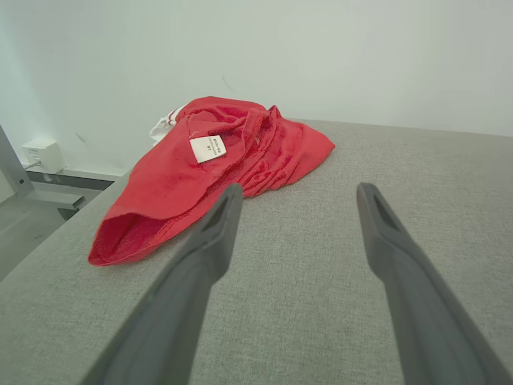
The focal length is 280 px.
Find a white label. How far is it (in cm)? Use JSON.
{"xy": [208, 146], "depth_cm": 30.1}
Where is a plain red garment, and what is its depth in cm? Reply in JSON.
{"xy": [278, 149], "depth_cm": 35.7}
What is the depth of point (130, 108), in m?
0.735
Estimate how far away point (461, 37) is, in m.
0.551
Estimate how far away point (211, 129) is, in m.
0.317
